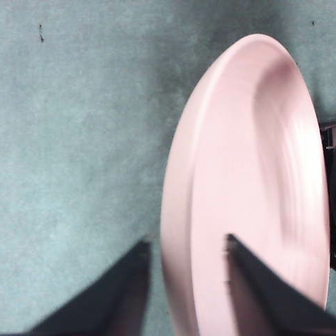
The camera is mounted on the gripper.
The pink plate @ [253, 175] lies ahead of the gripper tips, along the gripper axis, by nine centimetres.
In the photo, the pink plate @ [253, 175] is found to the right of the gripper.
